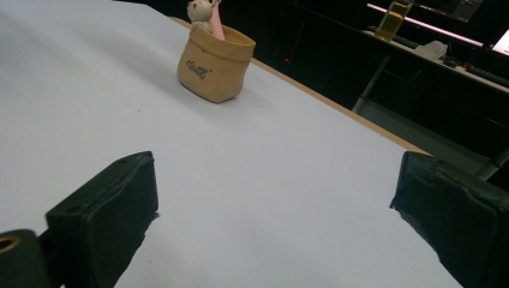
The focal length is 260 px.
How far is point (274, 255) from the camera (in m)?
0.175
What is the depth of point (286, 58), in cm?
184.9
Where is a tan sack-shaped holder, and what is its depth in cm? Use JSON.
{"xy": [214, 64], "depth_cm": 29.6}
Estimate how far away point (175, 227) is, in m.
0.169
